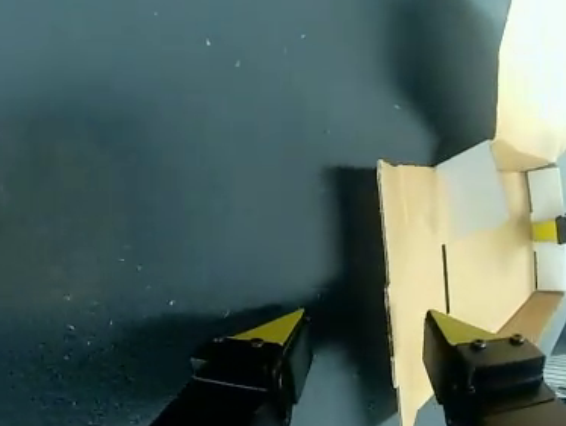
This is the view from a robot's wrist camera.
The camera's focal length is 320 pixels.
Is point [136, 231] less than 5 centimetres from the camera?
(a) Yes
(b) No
(b)
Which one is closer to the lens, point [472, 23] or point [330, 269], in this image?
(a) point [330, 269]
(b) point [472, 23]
(a)
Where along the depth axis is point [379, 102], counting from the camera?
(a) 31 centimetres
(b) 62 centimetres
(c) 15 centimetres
(c)
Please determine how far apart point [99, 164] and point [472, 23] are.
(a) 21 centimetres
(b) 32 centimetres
(b)
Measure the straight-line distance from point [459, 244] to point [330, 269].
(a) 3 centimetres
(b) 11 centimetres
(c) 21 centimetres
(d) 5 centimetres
(b)
